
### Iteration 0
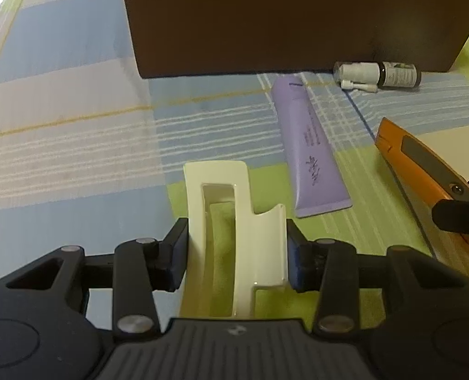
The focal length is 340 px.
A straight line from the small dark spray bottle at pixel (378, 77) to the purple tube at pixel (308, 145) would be 11.7 centimetres long.

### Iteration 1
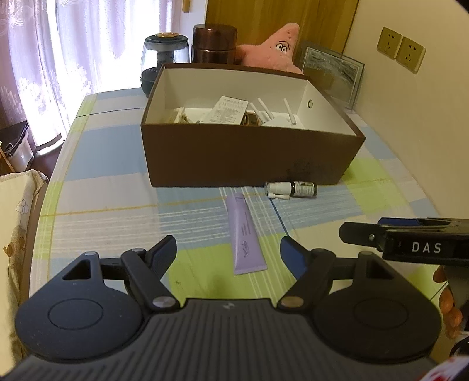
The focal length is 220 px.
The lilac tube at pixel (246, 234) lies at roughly 28.2 centimetres from the camera.

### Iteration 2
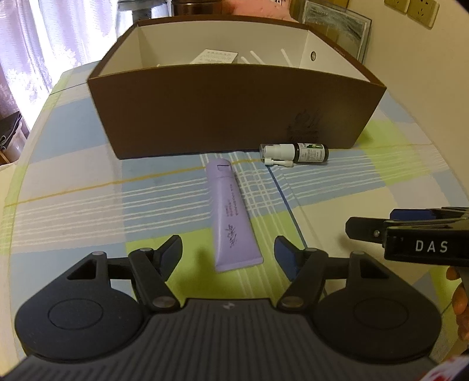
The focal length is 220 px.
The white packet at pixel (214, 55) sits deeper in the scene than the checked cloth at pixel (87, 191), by 8.4 centimetres.
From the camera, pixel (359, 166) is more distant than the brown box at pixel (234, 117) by 5.6 centimetres.
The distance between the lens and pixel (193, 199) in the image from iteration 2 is 23.4 centimetres.
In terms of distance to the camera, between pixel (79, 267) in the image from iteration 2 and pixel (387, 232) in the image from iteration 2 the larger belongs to pixel (387, 232) in the image from iteration 2.
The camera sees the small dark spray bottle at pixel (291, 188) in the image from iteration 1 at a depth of 34.5 centimetres.
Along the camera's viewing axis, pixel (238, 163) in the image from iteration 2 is 26.7 centimetres out.
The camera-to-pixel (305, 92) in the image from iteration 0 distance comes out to 26.3 centimetres.
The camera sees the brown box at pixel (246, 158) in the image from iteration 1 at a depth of 30.8 centimetres.
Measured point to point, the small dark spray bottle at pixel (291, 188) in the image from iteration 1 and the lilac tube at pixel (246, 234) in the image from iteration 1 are 11.6 centimetres apart.
